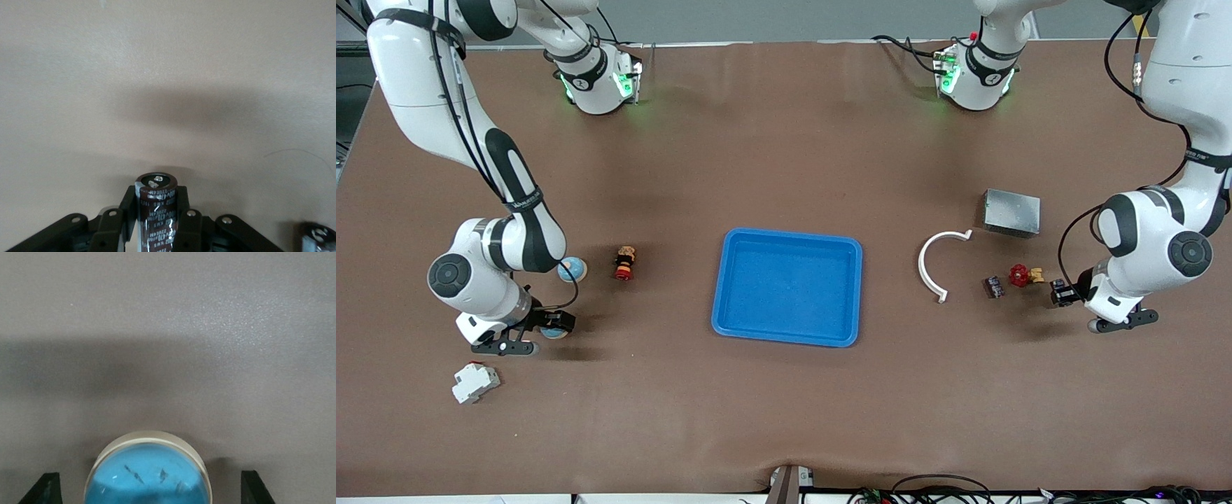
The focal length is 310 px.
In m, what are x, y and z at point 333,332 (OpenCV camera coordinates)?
(0.086, -0.024, 0.159)

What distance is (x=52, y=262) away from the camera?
15.3 cm

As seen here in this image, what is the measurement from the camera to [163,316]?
15.7cm

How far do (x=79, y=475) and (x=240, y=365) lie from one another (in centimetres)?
10.2

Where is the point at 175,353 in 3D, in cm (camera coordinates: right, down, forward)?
(0.4, -1.3, 15.9)

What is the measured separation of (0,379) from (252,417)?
0.131m

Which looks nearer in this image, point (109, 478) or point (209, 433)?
point (109, 478)

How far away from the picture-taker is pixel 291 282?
156 mm

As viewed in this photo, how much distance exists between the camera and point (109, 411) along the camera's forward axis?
161 mm

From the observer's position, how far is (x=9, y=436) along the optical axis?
0.530 ft

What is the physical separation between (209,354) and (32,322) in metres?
0.091

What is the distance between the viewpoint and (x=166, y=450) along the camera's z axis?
0.138 metres

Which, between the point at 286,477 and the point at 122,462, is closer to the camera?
the point at 122,462

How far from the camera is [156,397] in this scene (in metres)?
0.161

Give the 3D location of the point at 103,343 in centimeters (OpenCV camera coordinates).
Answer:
(-3.3, -1.7, 15.7)

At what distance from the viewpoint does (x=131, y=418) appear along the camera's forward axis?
0.162 metres

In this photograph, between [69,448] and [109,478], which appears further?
[69,448]

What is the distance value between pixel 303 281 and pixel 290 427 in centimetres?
7.6

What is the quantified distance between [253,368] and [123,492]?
8.7 cm

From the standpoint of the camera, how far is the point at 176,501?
5.17 inches

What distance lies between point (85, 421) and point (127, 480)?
0.045 metres
